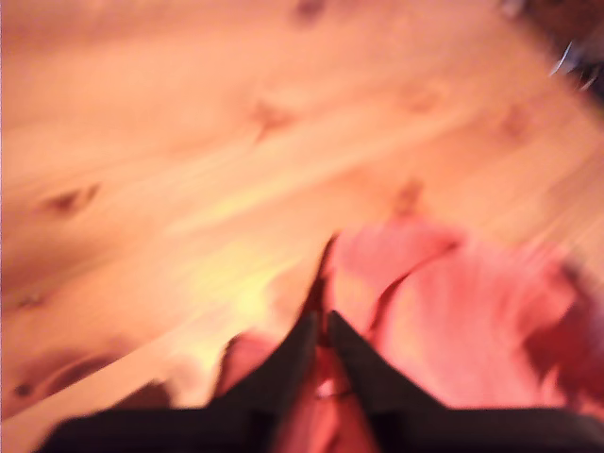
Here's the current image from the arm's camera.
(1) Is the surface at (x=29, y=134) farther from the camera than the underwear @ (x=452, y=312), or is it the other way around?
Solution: The underwear @ (x=452, y=312) lies farther out.
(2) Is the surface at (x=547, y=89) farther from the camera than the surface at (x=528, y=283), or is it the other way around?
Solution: The surface at (x=547, y=89) lies farther out.
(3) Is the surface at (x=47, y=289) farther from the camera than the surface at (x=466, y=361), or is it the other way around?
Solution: The surface at (x=466, y=361) lies farther out.
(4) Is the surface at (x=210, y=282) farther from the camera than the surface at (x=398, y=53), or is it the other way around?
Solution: The surface at (x=398, y=53) lies farther out.
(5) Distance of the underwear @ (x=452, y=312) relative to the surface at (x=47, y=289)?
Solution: Looks like 10 in.
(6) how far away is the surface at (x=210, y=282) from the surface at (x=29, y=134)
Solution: About 5 in, straight-line.
